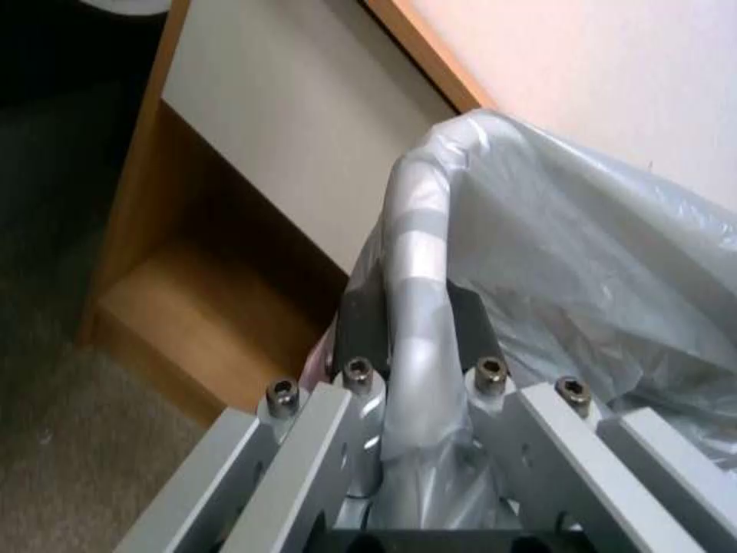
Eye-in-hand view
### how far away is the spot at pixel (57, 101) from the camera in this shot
41.6 cm, roughly.

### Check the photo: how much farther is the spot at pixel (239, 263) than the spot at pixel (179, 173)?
I'd say 14.8 cm.

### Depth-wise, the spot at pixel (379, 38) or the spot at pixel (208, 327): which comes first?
The spot at pixel (379, 38).

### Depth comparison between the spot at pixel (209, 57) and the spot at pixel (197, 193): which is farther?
The spot at pixel (197, 193), by depth.

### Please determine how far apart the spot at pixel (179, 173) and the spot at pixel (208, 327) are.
Roughly 15.1 cm in a straight line.

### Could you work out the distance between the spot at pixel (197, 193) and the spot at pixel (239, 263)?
It comes to 10.0 cm.

